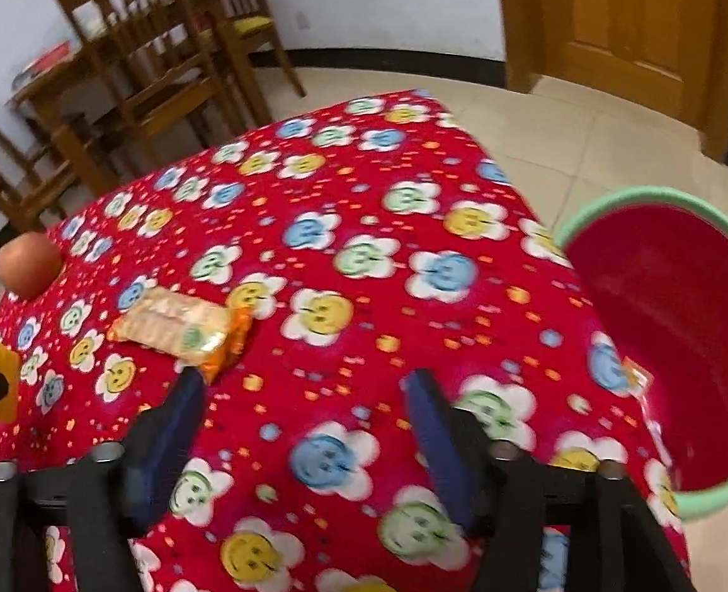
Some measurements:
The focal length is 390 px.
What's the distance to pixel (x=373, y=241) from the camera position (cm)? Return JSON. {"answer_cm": 24}
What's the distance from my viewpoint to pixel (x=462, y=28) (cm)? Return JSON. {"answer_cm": 130}
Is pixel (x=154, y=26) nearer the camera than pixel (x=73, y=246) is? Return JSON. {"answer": false}
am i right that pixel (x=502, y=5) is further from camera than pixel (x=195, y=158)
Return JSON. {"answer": true}
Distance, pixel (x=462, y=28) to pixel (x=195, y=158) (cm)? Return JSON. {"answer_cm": 146}
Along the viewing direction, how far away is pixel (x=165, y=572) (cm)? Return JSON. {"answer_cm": 13}
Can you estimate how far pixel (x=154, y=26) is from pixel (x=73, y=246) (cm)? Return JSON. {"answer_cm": 93}
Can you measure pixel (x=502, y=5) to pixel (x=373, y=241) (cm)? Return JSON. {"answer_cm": 144}
